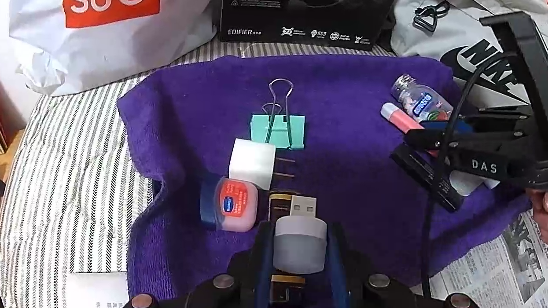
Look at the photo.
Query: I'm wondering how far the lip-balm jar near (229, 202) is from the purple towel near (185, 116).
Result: 8.8 cm.
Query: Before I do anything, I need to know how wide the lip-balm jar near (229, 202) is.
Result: 3.5 cm.
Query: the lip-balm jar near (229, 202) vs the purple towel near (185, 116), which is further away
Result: The purple towel.
